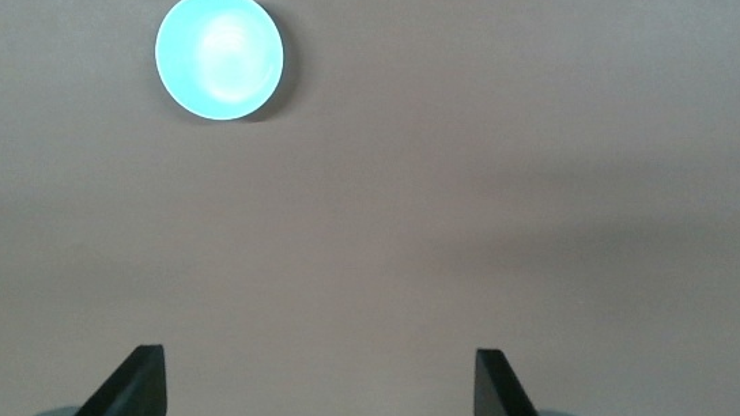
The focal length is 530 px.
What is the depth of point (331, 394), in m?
0.60
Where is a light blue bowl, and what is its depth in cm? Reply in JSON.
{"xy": [218, 50], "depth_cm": 53.0}
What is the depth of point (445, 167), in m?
0.55
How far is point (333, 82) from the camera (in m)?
0.54
